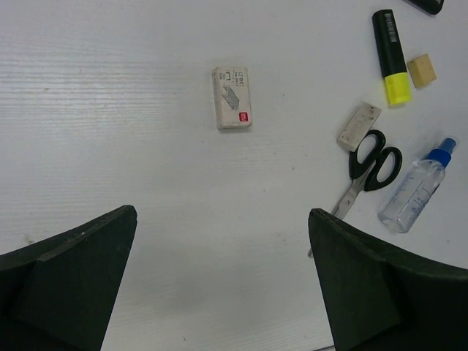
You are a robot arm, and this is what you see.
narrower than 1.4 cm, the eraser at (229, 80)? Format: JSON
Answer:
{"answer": false}
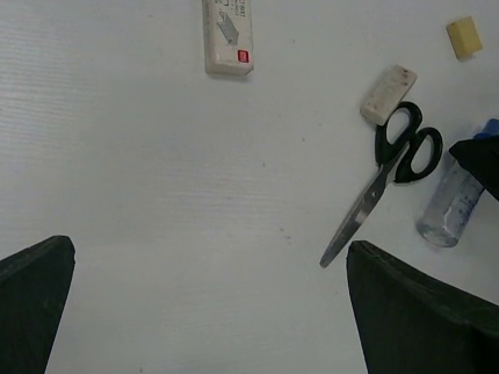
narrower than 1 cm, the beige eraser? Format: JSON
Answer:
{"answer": false}
